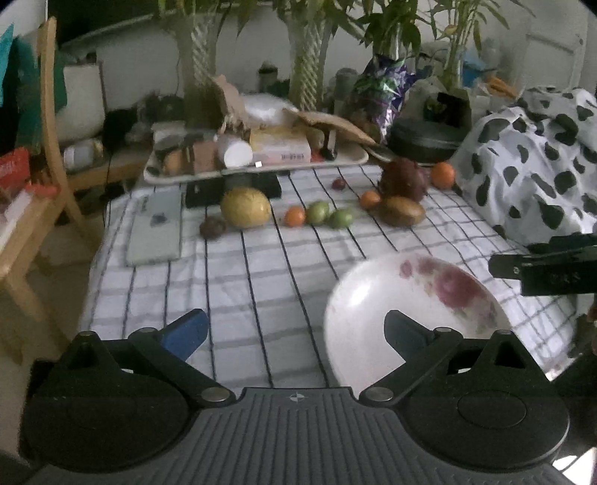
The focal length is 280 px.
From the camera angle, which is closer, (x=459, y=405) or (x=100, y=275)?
(x=459, y=405)

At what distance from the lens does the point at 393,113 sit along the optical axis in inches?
20.27

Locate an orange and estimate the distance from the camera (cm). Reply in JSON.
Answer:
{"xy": [443, 175], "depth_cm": 45.0}

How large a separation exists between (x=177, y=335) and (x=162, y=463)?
0.232 ft

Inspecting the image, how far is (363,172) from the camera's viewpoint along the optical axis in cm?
48.6

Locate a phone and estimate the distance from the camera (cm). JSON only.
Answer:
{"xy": [155, 228], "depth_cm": 33.7}

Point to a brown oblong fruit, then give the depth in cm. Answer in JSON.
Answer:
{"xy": [402, 211], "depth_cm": 35.5}

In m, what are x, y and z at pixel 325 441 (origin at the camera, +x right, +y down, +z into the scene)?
(0.006, 0.038, 0.046)

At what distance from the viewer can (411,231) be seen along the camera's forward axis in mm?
370

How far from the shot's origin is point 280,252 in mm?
328

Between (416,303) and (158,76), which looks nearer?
(416,303)

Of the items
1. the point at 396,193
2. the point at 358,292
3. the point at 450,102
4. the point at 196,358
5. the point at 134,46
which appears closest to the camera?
the point at 196,358

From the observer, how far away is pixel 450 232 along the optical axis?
0.373m

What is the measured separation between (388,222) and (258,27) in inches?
35.31

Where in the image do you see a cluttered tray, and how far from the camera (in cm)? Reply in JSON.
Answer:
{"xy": [258, 166], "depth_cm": 44.9}

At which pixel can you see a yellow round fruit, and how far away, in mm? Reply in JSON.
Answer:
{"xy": [245, 212], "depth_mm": 324}

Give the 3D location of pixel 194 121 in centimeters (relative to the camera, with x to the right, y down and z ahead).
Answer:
(-22.3, -27.7, 52.9)

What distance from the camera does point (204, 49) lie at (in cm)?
42.9

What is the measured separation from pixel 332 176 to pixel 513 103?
590 millimetres

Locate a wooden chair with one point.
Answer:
(52, 137)

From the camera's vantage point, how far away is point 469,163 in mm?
451

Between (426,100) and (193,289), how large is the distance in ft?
2.285

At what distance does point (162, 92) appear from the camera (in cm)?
84.7
